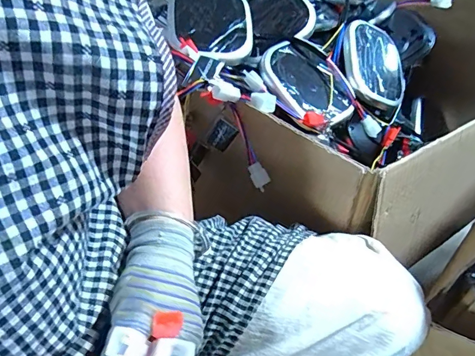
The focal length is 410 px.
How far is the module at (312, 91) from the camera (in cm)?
58.0
